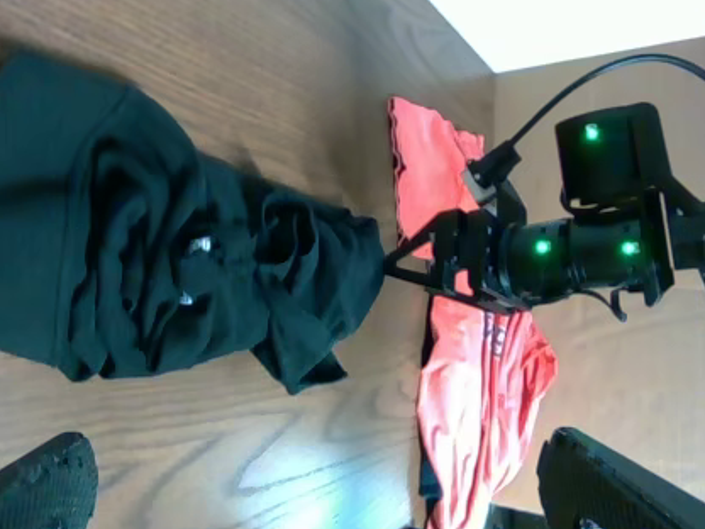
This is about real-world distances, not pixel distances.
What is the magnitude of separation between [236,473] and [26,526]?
0.402 meters

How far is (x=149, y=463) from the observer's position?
0.371 m

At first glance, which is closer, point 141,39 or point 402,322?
point 141,39

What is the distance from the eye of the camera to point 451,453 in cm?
81.1

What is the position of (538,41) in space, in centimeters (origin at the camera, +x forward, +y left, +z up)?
(93.4, -30.8, 37.1)

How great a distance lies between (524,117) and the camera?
104.0 centimetres

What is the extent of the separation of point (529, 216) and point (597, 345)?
0.254 meters

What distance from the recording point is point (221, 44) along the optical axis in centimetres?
42.9

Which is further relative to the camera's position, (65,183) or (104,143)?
(104,143)

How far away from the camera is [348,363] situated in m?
0.602

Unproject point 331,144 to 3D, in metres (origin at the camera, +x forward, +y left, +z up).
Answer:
(0.572, 0.023, 0.124)

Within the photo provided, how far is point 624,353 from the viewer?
955 millimetres

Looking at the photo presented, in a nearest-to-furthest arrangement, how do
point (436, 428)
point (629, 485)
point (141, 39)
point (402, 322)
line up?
1. point (629, 485)
2. point (141, 39)
3. point (402, 322)
4. point (436, 428)

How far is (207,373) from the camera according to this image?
0.420 metres

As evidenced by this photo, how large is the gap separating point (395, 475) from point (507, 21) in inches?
27.03

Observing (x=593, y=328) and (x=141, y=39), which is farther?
(x=593, y=328)

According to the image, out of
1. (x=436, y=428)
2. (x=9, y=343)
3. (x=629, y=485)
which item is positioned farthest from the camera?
(x=436, y=428)

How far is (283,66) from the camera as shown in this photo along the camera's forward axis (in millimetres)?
499

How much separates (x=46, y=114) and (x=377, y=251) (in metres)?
0.307

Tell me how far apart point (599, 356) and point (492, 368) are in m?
0.206

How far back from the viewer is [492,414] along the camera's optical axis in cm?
93.3

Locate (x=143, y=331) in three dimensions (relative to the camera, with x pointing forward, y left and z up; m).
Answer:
(0.316, 0.123, -0.039)

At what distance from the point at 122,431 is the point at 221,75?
0.274m
